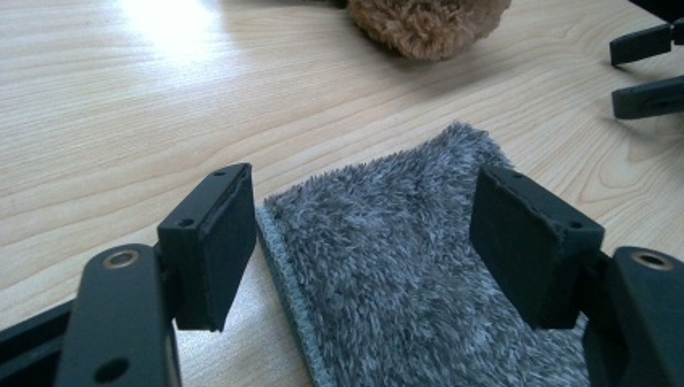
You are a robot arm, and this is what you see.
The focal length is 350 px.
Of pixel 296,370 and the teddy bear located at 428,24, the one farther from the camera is the teddy bear located at 428,24.
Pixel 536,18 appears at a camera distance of 34.8 cm.
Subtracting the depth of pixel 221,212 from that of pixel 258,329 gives 5.3 cm.
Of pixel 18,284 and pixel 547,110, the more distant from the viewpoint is pixel 547,110.
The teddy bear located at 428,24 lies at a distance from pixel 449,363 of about 18.7 cm.
